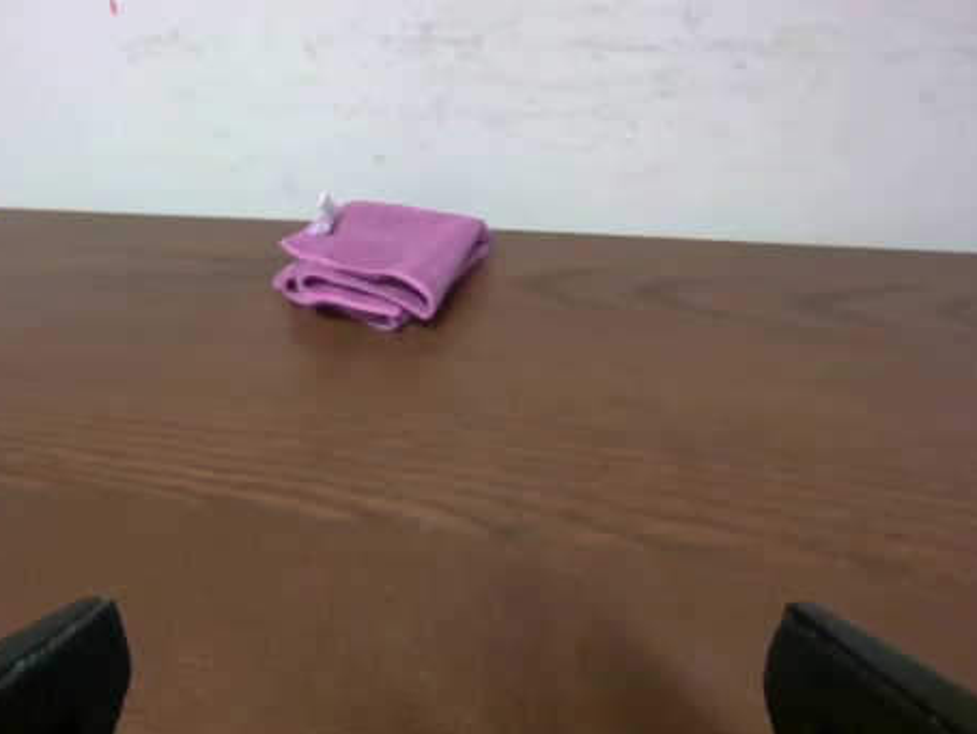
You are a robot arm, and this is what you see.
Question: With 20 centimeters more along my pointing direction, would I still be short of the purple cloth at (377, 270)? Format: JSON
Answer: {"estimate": true}

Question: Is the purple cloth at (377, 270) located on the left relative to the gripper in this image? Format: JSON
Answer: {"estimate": true}

